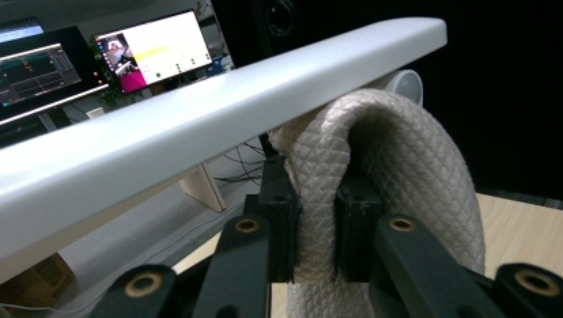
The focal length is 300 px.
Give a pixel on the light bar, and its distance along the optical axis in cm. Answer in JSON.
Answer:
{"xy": [199, 122], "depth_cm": 6.0}

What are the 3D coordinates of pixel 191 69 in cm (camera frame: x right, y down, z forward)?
(-59.9, -59.1, 195.4)

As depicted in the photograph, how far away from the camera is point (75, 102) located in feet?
5.490

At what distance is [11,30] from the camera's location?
3.599 metres

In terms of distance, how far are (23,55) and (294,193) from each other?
199.6cm

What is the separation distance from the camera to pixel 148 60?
5.985 feet

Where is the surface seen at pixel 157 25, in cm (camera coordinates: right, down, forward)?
(-76.0, -81.9, 179.3)

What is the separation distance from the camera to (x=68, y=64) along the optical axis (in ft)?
5.305

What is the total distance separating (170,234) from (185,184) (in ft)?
1.491

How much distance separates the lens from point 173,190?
7.950 ft

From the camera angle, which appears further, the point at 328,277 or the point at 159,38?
the point at 159,38

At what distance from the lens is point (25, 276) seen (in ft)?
4.712

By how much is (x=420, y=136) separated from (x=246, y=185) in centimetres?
207.4

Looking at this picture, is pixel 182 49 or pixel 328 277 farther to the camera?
pixel 182 49

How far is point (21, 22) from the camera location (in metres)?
3.695

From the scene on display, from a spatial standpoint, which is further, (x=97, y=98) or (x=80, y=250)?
(x=80, y=250)

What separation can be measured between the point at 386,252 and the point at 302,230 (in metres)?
0.024

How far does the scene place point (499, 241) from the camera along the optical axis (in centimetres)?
36.7
